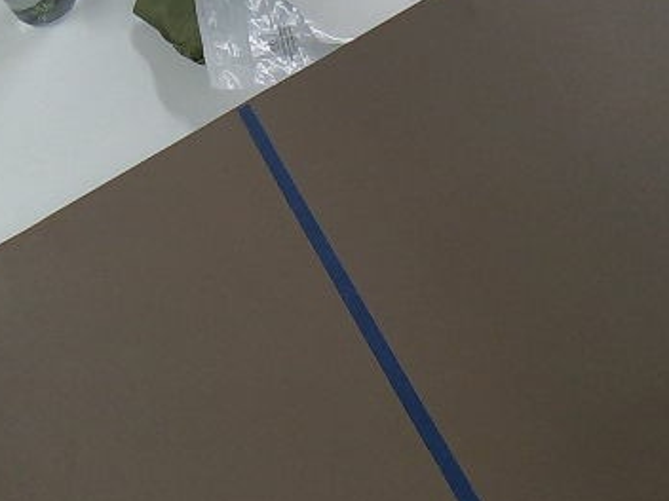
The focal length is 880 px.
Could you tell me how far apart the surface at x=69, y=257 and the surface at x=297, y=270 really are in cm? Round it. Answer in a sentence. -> The distance from the surface at x=69, y=257 to the surface at x=297, y=270 is 17 centimeters.
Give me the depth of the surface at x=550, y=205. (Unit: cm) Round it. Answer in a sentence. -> From the look of it, the surface at x=550, y=205 is 53 centimeters from the camera.
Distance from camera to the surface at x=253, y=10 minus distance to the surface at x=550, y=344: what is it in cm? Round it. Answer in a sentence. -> Subtracting the depth of the surface at x=550, y=344 from that of the surface at x=253, y=10 gives 27 centimeters.
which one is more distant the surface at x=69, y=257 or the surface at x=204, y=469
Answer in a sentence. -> Comparing the surface at x=69, y=257 with the surface at x=204, y=469, the object at greater depth is the surface at x=69, y=257.
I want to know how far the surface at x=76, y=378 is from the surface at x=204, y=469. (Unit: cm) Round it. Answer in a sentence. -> The direct distance between the surface at x=76, y=378 and the surface at x=204, y=469 works out to 11 centimeters.
